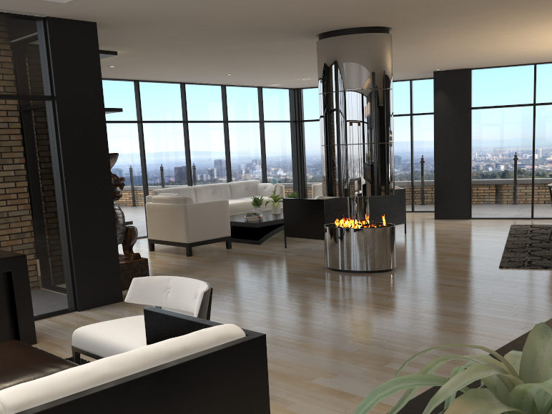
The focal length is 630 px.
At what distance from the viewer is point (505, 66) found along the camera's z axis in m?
11.2

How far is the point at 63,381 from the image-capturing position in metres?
2.01

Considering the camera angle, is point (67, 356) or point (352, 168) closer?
point (67, 356)

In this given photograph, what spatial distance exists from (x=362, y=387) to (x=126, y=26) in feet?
14.6

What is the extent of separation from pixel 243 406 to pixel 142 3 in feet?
13.5

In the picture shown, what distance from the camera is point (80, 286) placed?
6174mm

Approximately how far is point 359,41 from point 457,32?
1.38m

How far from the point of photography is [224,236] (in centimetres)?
954

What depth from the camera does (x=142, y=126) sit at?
446 inches

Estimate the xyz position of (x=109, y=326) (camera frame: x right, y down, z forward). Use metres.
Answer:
(-1.03, 0.74, 3.89)

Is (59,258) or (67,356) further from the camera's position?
(59,258)

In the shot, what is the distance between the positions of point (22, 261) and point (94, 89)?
197 cm

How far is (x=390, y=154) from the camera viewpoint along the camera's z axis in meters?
7.18

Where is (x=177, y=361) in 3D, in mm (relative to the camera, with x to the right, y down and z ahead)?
(-355, 557, 2260)

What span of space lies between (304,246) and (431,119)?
16.6 ft

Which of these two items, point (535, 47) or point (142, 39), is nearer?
point (142, 39)

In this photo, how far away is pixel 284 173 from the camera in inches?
549

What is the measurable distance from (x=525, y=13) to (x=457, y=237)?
396 cm

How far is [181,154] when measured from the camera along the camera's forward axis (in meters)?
12.0

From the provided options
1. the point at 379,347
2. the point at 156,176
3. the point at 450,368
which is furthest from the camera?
the point at 156,176

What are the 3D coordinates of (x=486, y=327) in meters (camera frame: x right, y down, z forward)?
(1.69, 0.96, 4.93)

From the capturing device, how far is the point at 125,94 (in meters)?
11.1

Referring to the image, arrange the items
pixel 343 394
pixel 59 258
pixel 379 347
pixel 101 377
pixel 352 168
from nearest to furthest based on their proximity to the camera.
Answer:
pixel 101 377 → pixel 343 394 → pixel 379 347 → pixel 59 258 → pixel 352 168
